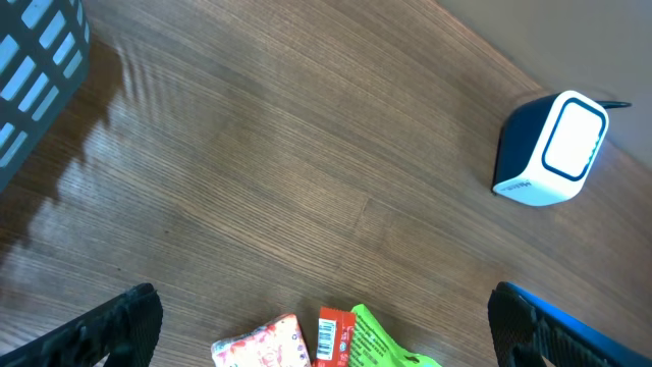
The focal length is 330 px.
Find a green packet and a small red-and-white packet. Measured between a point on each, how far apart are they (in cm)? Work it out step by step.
Green packet: at (377, 351), depth ≈ 31.4 cm
Small red-and-white packet: at (336, 320), depth ≈ 30.4 cm
Offset in the image plane ≈ 5.2 cm
Depth offset = 31.4 − 30.4 = 1.0 cm
Straight-line distance = √(offset in the image plane² + depth offset²) = √(5.2² + 1.0²) = 5.3 cm
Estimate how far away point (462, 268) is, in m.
0.390
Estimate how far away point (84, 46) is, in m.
0.265
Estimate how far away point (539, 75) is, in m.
0.482
